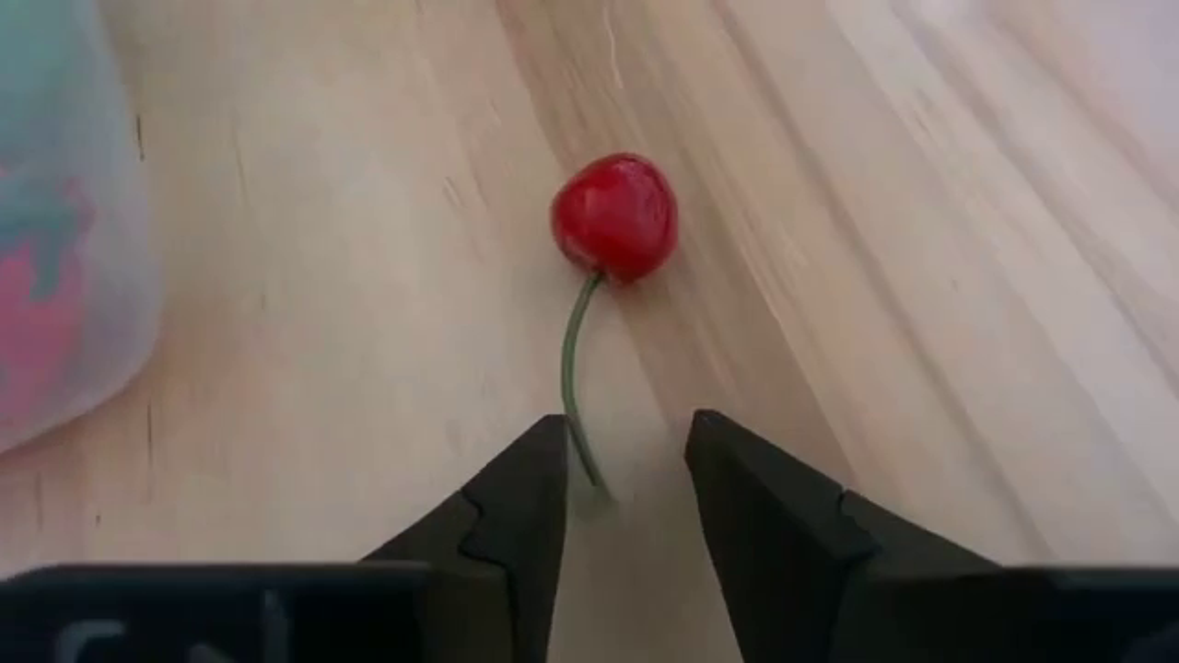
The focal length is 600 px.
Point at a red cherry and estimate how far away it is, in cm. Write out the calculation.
Pixel: (616, 221)
Endpoints: (575, 175), (662, 263)
Size in pixels = sqrt((662 - 575)^2 + (263 - 175)^2) = 124 px
Real size: about 2.0 cm
Depth = focal length * real size / size in pixels = 600 * 2.0 / 124 = 9.7 cm
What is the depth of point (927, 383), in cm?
9.7
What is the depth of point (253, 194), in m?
0.111
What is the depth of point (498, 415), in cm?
9.8
